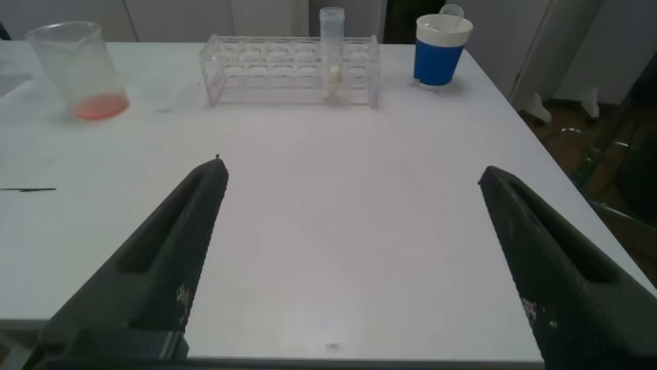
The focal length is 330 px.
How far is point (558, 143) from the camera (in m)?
1.586
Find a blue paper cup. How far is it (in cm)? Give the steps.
Position in the image: (438, 44)
Edges: (416, 50), (461, 53)
Span in the image = sqrt((461 - 416)^2 + (53 - 50)^2) = 45 px
True span ≈ 6.4 cm
Distance = focal length * true span / span in the image = 330 * 6.4 / 45 = 46.9 cm
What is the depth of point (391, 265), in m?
0.285
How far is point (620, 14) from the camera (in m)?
1.503
